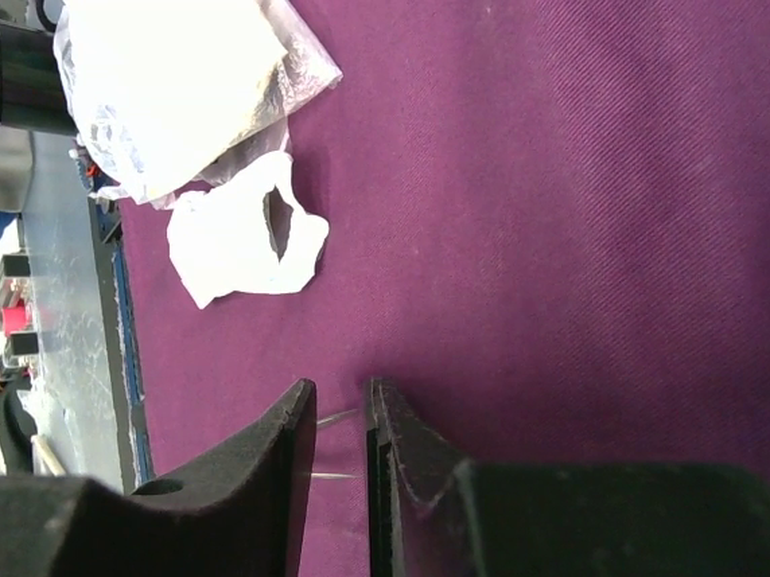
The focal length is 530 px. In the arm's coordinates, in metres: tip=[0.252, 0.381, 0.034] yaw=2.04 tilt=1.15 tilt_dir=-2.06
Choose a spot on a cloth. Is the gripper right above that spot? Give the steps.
Cloth: at (552, 184)
Going straight down, the gripper lands at: (372, 383)
Error right in the image ≈ 0.060 m
Error up in the image ≈ 0.047 m
Image right, in the arm's axes = (cos(yaw), sin(yaw)) = (cos(2.04), sin(2.04)) = (-0.452, 0.892)
Image up, in the arm's axes = (-sin(yaw), cos(yaw)) = (-0.892, -0.452)
Move = error right × image right + error up × image up = 0.060 × (-0.452, 0.892) + 0.047 × (-0.892, -0.452) = (-0.069, 0.032) m
New position = tip + move = (0.252, 0.381) + (-0.069, 0.032) = (0.183, 0.413) m
Length of the move = √((-0.069)² + 0.032²) = 0.076 m
Lined up (within 0.02 m)? 0.076 ≥ 0.02, so no
